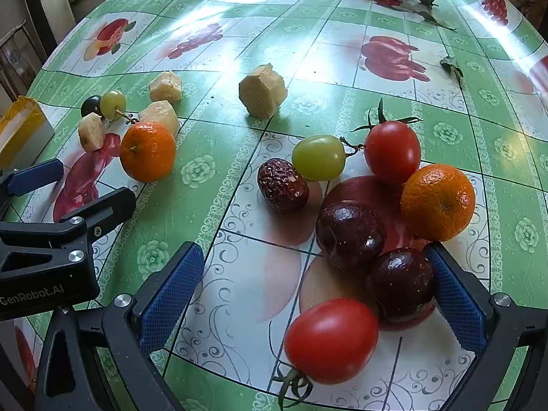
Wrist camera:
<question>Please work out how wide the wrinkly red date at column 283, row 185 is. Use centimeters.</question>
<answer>2.0 centimeters.</answer>
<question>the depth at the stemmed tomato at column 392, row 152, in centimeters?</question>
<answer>11.9 centimeters.</answer>
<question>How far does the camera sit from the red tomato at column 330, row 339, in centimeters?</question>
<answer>7.1 centimeters.</answer>
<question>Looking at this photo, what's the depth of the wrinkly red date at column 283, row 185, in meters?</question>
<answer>0.116 meters.</answer>
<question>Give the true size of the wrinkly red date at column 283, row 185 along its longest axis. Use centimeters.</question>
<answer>2.9 centimeters.</answer>
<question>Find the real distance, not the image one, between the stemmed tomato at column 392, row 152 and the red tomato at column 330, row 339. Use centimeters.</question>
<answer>8.7 centimeters.</answer>
